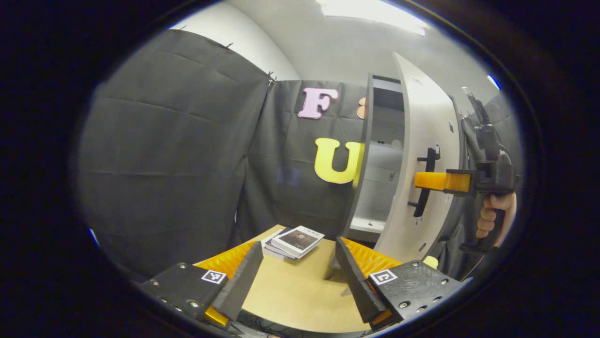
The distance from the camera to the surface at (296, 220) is 101.8 cm.
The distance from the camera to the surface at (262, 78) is 112.4 cm.
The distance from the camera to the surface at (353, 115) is 98.2 cm.
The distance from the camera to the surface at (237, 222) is 109.6 cm.
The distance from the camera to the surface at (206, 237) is 79.8 cm.
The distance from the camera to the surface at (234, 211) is 101.8 cm.
